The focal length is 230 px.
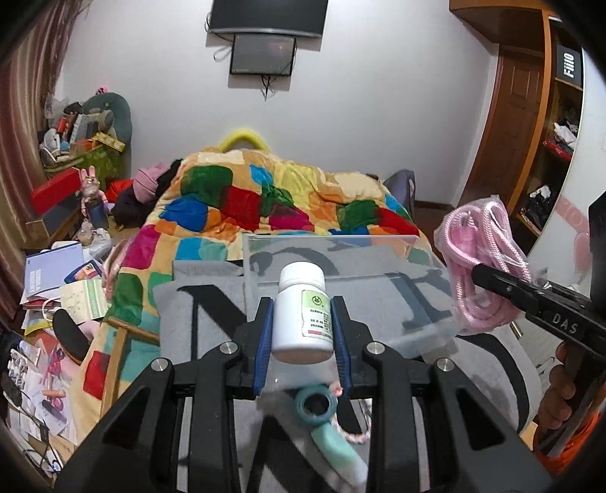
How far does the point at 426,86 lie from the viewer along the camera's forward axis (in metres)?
1.374

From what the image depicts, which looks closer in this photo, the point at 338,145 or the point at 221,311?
the point at 221,311

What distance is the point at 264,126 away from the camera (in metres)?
1.466

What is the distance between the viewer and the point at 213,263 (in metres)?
0.490

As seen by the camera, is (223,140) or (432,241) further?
(432,241)

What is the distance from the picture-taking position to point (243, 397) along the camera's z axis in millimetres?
66

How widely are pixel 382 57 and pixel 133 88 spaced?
179.3 centimetres

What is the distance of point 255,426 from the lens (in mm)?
160

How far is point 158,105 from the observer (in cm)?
116.4

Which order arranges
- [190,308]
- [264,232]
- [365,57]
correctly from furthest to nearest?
[365,57] > [264,232] > [190,308]

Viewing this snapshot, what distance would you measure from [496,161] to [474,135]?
0.400 metres

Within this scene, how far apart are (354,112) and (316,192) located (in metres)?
1.072

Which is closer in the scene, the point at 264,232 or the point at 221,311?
the point at 221,311

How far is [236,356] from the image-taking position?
73mm

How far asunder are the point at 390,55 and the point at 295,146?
1.062 m

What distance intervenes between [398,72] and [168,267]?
1.905 meters

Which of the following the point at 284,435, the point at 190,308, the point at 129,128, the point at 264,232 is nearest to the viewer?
the point at 284,435

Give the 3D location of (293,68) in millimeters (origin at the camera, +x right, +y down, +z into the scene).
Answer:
(-62, -1184, 1226)

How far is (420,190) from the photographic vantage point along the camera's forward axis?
2.050 meters

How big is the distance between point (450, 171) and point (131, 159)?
2.892 m

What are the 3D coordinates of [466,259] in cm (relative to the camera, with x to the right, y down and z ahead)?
(14.1, 1.1, 16.6)

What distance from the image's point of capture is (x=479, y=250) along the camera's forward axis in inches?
6.40

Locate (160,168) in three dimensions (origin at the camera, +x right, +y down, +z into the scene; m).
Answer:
(-0.602, -0.328, 0.809)
